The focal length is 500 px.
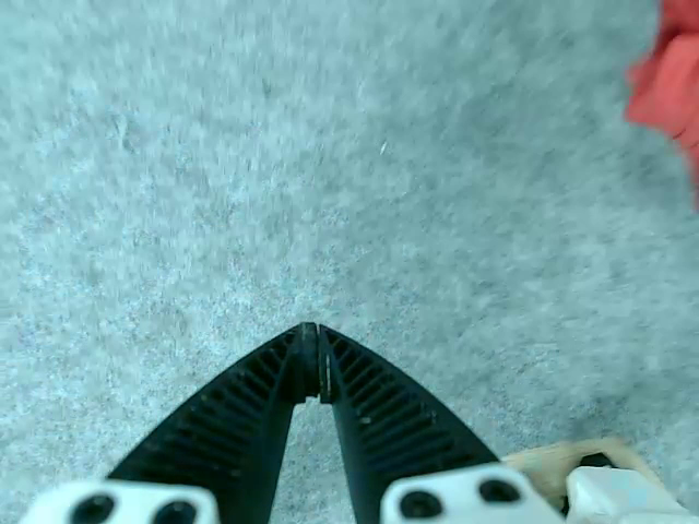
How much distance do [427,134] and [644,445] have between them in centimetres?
23.1

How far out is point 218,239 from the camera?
26.5 centimetres

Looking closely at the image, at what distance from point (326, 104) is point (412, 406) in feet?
0.638

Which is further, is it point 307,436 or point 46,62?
point 307,436

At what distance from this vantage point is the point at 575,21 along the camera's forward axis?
0.860ft

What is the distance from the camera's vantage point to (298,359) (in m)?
0.120

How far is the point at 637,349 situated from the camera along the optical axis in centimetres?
29.4

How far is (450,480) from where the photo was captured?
76 mm

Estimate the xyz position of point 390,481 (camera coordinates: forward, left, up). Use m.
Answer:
(0.081, -0.009, -0.037)

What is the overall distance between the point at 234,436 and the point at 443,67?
0.228m

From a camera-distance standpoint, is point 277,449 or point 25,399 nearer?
point 277,449

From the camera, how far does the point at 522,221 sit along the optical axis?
277 mm

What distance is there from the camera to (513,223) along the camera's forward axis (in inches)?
10.90

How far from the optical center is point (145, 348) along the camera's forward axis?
0.887 ft

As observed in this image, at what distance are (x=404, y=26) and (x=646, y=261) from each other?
189mm

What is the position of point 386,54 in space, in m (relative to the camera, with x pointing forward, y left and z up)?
(0.257, -0.025, 0.105)

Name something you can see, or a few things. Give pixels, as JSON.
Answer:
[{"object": "red shirt", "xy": [668, 88]}]

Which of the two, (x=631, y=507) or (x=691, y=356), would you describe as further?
(x=691, y=356)
